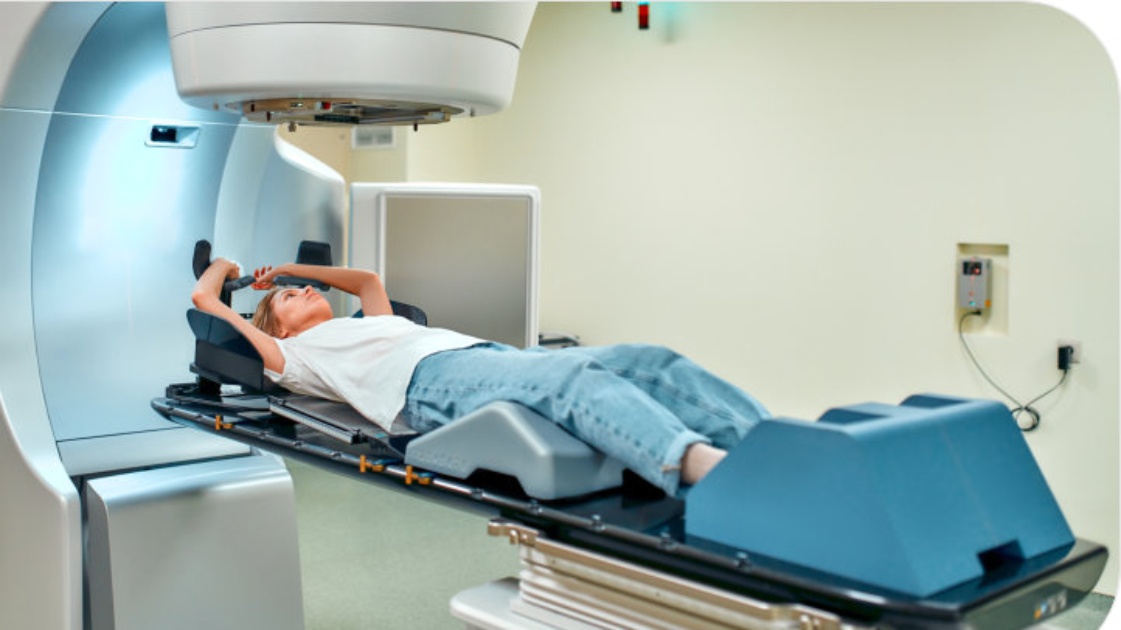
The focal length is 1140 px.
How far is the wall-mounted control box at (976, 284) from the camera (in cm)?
330.9
